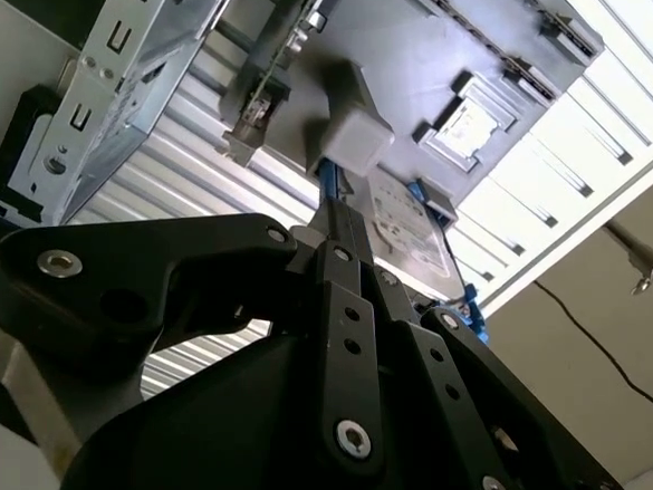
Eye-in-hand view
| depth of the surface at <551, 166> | 38 cm |
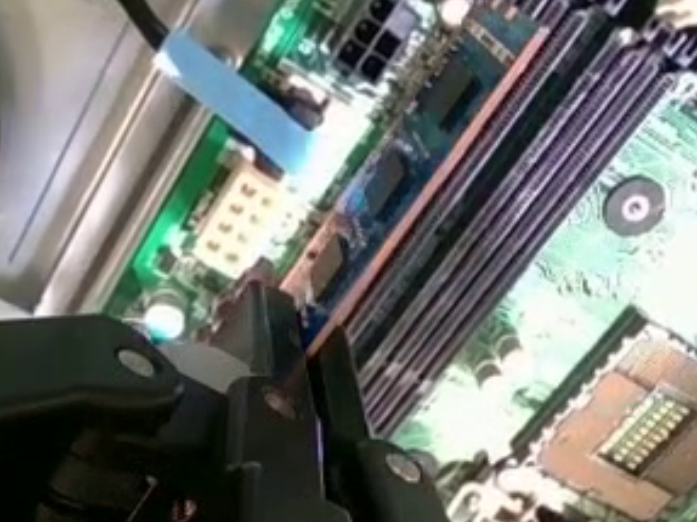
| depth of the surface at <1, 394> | 9 cm |
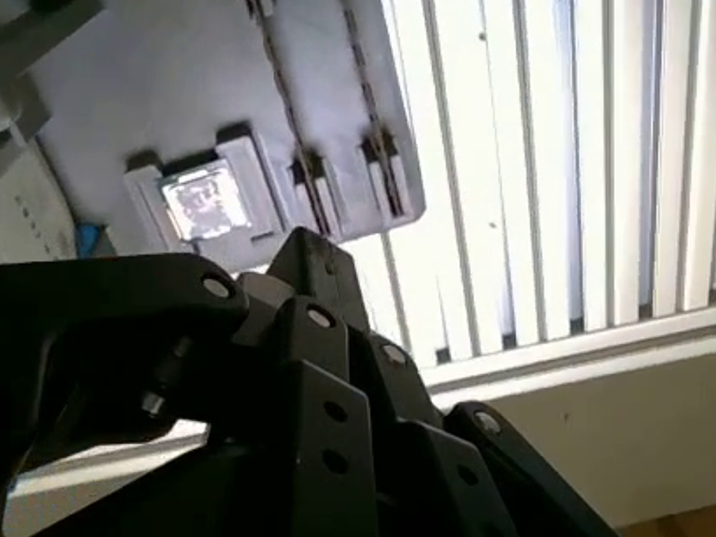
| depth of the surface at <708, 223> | 39 cm |
